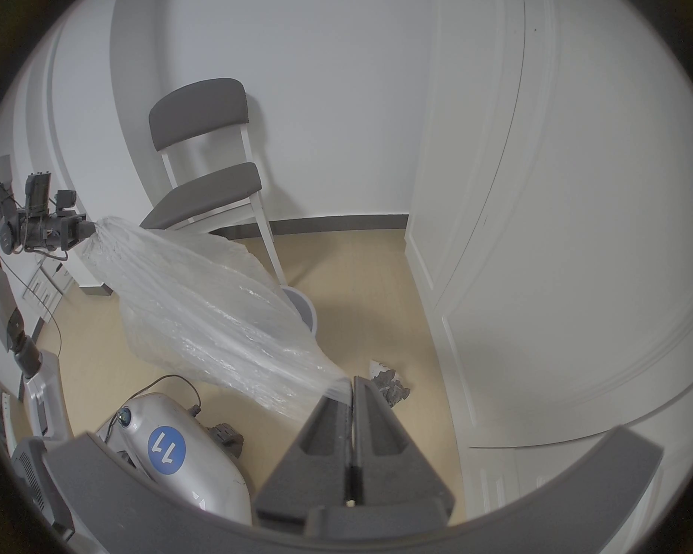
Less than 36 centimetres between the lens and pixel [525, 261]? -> Yes.
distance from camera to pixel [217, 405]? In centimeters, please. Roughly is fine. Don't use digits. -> Forty-five centimetres.
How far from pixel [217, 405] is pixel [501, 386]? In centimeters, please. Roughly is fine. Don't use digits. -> Seventy-four centimetres.
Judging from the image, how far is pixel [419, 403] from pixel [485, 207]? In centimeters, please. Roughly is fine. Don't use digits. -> Fifty-three centimetres.
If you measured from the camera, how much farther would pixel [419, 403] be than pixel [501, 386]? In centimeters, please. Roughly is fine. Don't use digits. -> Twenty-two centimetres.
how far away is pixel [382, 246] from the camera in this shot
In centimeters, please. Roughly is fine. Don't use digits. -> Ninety-six centimetres.
